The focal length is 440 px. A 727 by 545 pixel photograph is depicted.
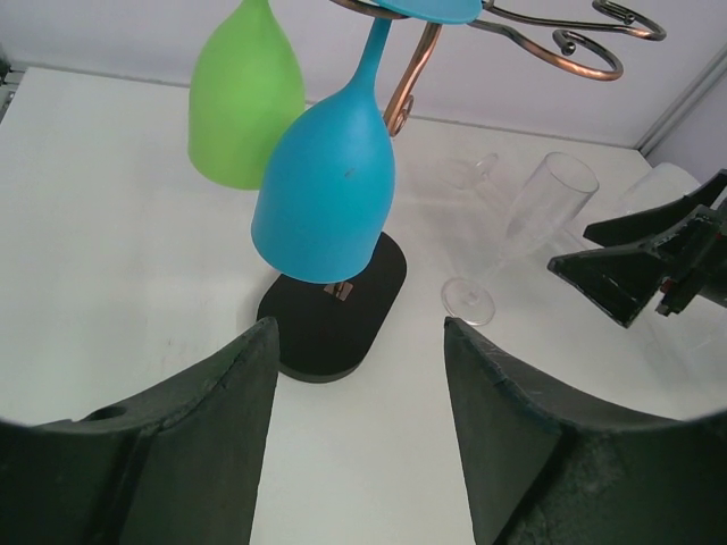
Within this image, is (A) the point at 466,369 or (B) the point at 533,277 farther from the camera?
(B) the point at 533,277

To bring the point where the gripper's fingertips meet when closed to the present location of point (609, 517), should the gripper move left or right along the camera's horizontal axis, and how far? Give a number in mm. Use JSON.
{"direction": "right", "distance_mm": 33}

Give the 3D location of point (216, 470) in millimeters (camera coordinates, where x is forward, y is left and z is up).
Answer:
(87, 30, -39)

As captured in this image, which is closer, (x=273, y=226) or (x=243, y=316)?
(x=273, y=226)

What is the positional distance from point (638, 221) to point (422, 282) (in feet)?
0.782

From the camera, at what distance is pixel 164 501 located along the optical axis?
0.066 meters

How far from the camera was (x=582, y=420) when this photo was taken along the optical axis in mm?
64

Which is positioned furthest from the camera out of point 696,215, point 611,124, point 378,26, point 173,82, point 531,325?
point 611,124

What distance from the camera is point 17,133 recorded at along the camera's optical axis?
20.41 inches

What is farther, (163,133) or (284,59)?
(163,133)

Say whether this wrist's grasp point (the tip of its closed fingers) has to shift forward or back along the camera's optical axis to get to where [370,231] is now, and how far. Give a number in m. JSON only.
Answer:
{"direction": "forward", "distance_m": 0.115}

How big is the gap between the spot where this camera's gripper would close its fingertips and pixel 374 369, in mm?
314

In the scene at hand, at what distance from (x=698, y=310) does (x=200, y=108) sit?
73.5 centimetres

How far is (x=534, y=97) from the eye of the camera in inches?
32.42

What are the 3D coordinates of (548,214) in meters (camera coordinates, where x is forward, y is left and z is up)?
(0.399, -0.164, 0.054)

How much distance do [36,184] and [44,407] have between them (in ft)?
0.865

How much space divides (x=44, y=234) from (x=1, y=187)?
0.271 feet

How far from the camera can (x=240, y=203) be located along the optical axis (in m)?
0.544

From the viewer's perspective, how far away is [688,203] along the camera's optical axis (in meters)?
0.375

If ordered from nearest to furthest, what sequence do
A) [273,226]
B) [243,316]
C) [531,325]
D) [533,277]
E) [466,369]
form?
[466,369], [273,226], [243,316], [531,325], [533,277]

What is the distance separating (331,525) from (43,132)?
0.550 metres

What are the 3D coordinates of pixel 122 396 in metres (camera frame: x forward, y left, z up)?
(0.372, 0.208, -0.105)

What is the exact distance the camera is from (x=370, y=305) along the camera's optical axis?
48.2 cm

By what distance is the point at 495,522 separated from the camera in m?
0.092

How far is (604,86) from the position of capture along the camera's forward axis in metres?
0.833

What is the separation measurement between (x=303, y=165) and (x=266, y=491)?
27.1cm

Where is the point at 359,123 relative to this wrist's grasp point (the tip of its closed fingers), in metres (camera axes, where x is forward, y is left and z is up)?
(0.073, 0.002, 0.094)
